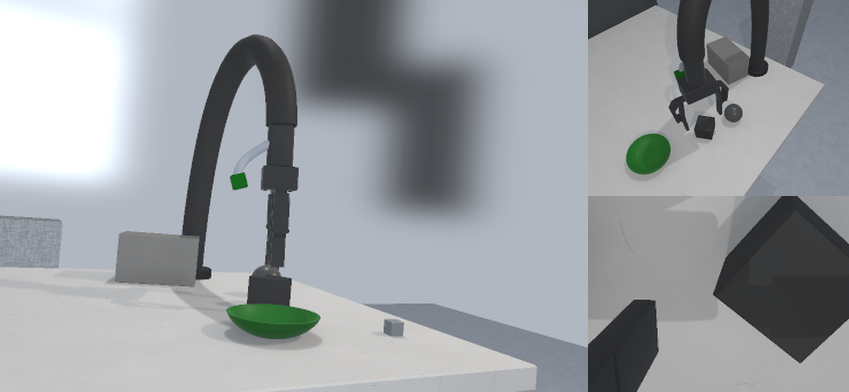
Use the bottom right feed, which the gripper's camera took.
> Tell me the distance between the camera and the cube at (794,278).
I'd estimate 140 millimetres.
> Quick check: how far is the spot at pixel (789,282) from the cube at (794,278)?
That's roughly 3 millimetres.
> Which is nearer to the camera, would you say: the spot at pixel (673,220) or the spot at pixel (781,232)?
The spot at pixel (781,232) is closest.
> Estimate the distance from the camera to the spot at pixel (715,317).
Close to 208 millimetres.
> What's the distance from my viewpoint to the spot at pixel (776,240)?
135 millimetres or so.
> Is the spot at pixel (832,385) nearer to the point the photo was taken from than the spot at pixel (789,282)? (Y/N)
N
